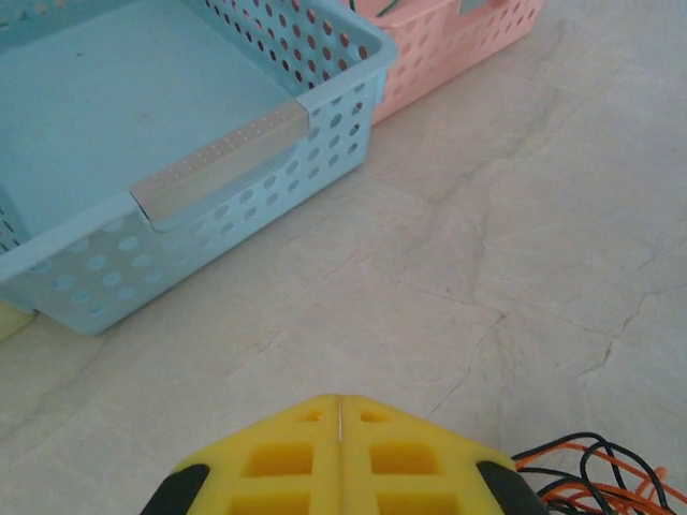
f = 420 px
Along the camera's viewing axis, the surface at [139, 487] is 7.2 in out.
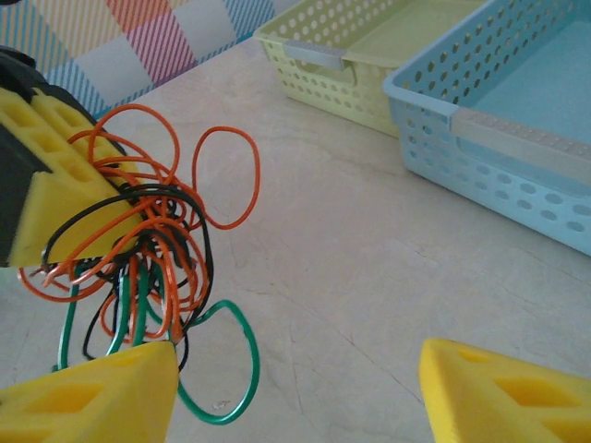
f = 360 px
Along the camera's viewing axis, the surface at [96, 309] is 12.1 in out.
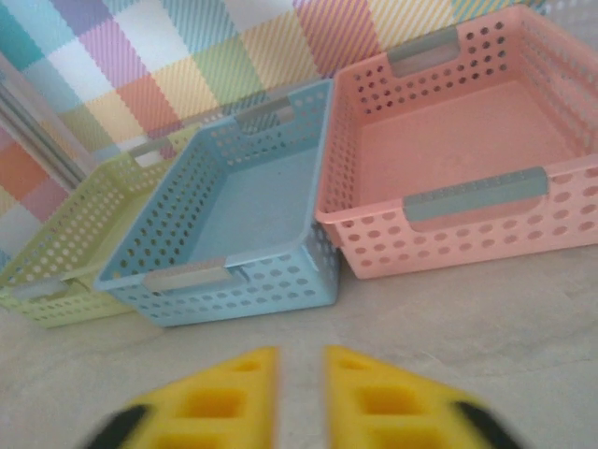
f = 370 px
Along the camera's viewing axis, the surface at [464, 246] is 10.3 in out.
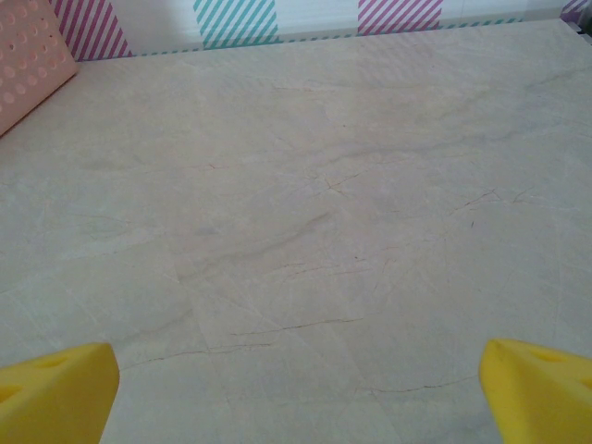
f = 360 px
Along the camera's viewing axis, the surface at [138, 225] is 9.0 in out.
